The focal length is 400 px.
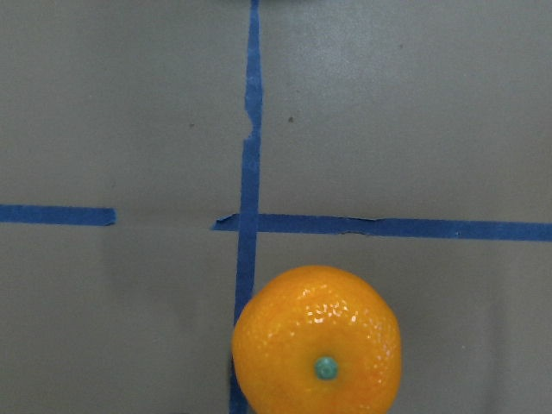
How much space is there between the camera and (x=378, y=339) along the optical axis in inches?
6.22

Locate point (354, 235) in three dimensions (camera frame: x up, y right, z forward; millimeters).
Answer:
(-16, 41, 213)

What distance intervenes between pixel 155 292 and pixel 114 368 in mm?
45

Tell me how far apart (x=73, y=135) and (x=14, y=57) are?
58 mm

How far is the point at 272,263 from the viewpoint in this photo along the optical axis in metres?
0.212

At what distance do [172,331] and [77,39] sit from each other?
170 millimetres

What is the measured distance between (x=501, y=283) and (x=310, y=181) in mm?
114

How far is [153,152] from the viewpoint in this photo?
21.8cm

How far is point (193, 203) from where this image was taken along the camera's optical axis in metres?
0.215

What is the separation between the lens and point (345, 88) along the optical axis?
0.719 ft

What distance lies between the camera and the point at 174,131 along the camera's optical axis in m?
0.218

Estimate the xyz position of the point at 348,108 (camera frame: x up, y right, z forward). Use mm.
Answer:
(53, 39, 218)

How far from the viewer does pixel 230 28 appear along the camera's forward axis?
223mm

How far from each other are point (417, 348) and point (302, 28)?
18.3 cm

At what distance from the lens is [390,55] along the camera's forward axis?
0.220m

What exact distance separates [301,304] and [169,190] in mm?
100

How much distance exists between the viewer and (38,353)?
21.1cm

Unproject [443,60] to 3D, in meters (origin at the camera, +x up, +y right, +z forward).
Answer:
(0.080, 0.092, 0.220)
